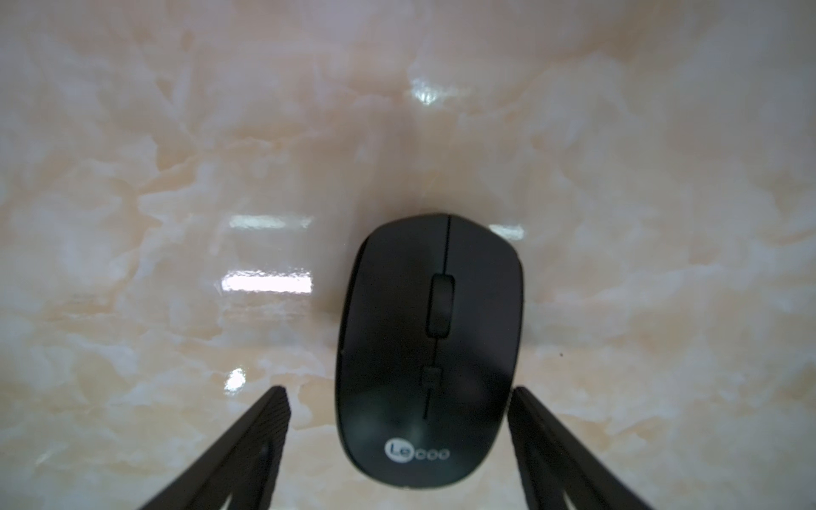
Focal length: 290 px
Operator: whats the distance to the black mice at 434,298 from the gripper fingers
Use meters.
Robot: Roughly 0.039 meters.
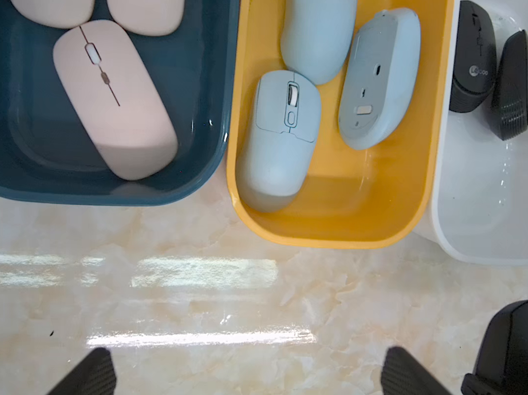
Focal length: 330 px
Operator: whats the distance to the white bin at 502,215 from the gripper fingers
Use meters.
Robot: Roughly 0.370 meters.
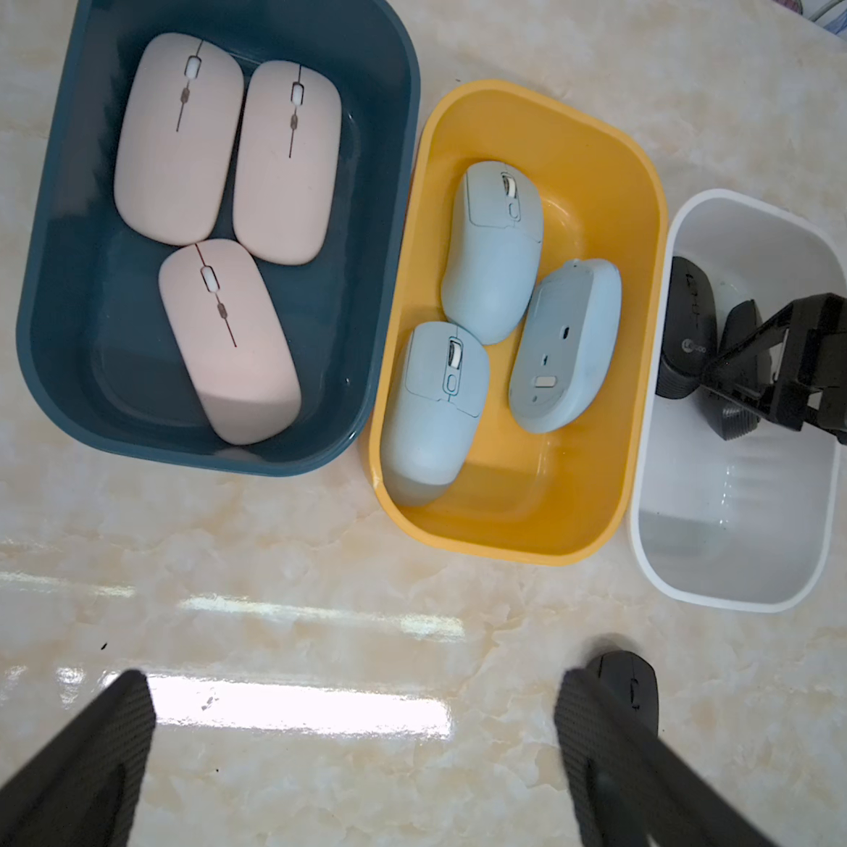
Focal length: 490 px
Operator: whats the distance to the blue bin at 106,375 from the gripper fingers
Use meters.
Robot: Roughly 0.240 meters.
